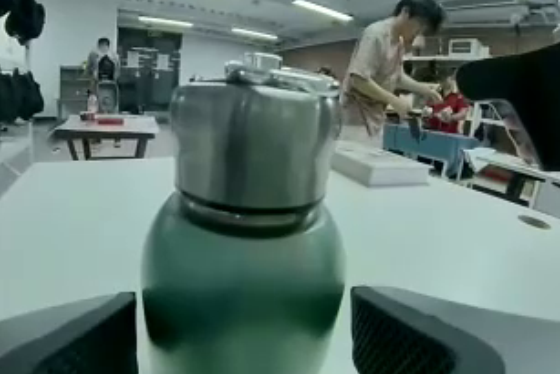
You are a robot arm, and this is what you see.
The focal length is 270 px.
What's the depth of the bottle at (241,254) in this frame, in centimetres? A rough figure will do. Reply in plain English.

In this image, the depth of the bottle at (241,254) is roughly 6 cm.

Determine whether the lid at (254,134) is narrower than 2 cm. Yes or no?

no

